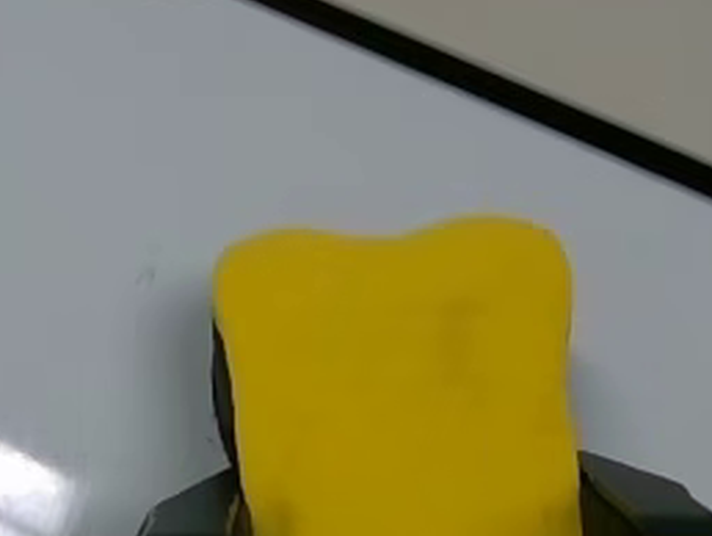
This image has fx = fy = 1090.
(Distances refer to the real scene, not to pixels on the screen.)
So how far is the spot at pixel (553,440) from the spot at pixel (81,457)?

0.048 m

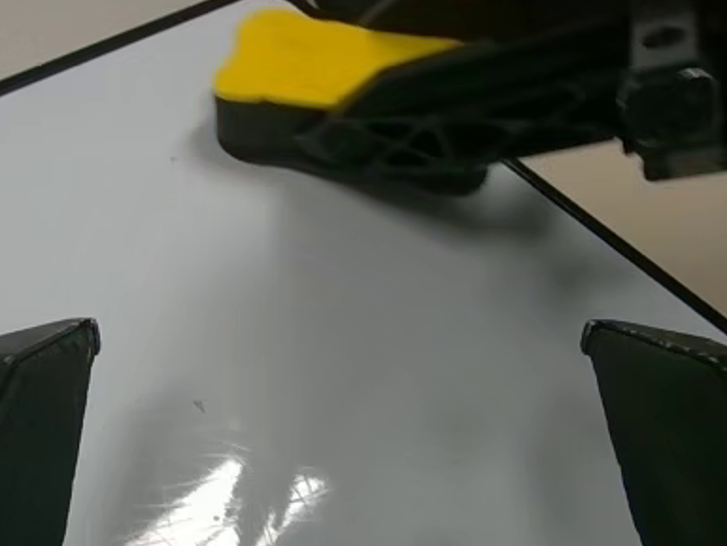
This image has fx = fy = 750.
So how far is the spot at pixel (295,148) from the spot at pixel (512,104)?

0.055 m

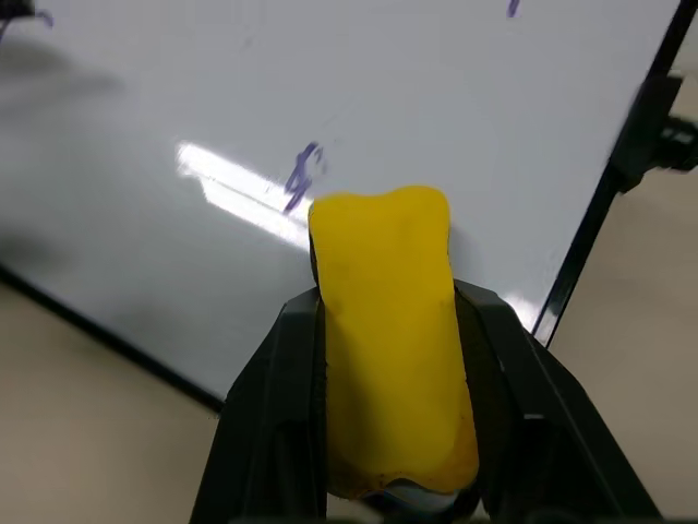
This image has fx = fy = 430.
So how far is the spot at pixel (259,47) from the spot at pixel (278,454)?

0.126 m

